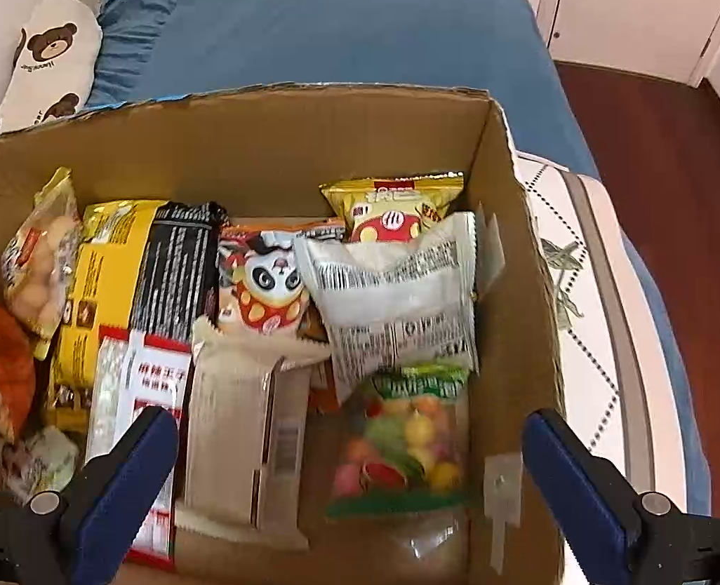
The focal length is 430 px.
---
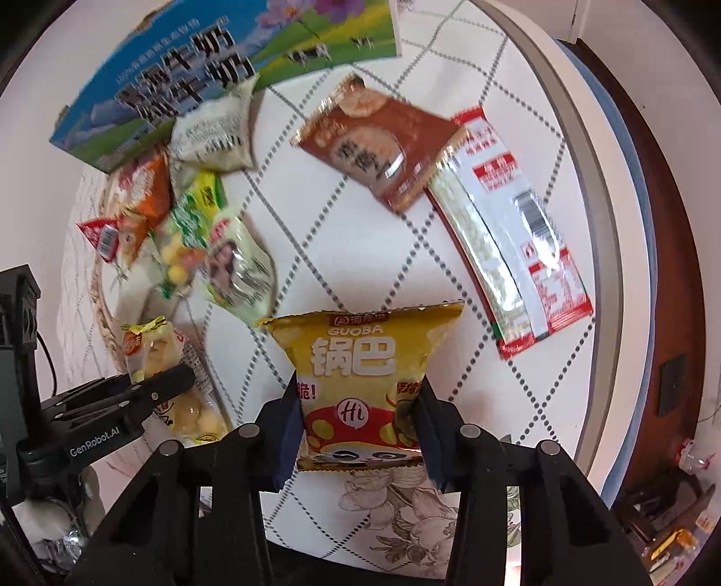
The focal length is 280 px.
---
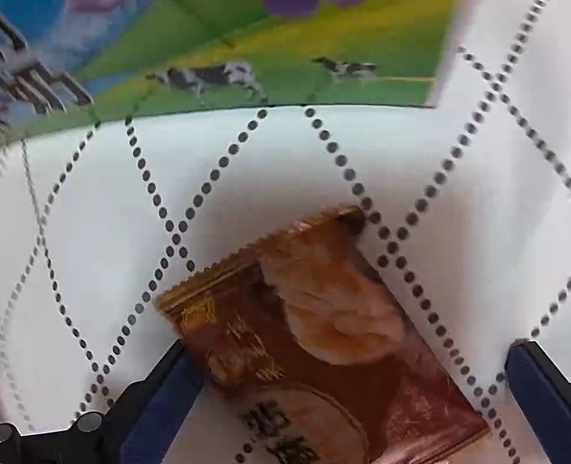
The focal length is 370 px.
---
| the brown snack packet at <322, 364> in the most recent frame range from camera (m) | 0.087 |
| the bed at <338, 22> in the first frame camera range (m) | 0.897 |
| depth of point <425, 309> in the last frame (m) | 0.091 |
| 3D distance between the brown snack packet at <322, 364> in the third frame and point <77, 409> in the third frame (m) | 0.099 |
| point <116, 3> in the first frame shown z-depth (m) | 1.015 |
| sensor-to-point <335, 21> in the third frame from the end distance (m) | 0.900 |
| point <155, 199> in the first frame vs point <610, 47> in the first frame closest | point <155, 199> in the first frame |
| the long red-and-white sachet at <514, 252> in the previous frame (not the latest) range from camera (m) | 0.113 |
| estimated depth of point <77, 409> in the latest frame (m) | 0.111 |
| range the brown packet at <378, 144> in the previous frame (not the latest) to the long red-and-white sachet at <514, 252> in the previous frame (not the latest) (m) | 0.085 |
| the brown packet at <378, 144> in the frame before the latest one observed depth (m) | 0.124 |
